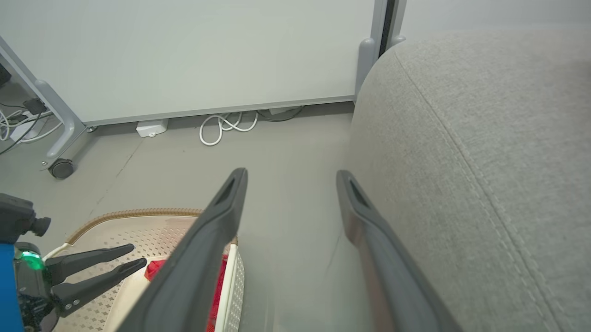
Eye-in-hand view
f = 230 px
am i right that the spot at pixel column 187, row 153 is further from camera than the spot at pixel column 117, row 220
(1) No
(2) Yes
(2) Yes
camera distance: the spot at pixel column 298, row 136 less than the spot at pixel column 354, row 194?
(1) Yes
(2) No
(2) No
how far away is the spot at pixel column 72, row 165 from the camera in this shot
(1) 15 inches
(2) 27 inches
(2) 27 inches
